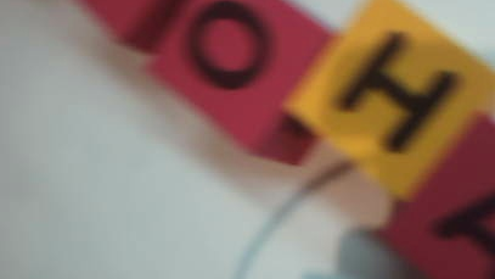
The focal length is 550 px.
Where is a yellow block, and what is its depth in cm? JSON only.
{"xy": [392, 91], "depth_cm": 17.1}
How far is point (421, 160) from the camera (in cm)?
16.8
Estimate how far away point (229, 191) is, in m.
0.24
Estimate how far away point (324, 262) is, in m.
0.23
